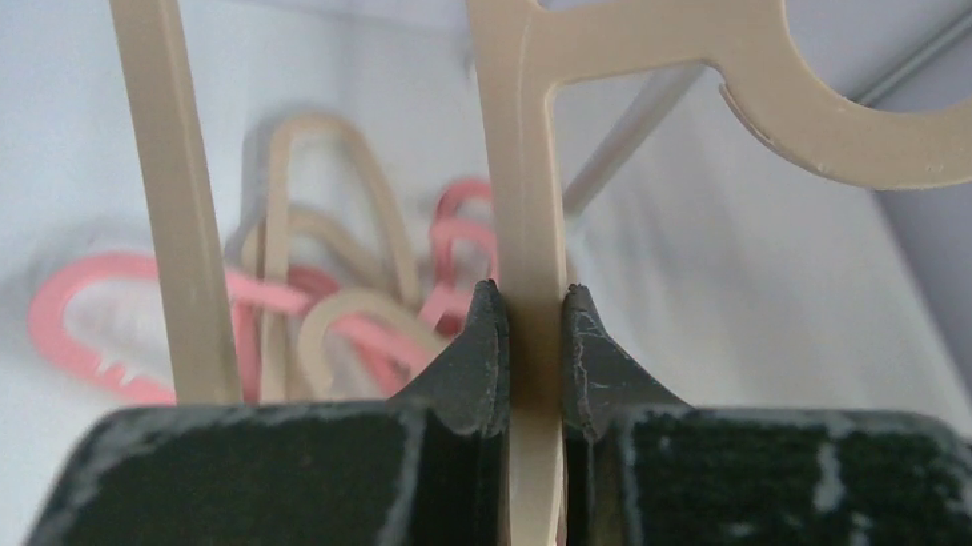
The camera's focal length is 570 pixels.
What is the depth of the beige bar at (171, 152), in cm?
13.4
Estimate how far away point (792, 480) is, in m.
0.032
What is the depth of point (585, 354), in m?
0.096
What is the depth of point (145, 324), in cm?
38.7
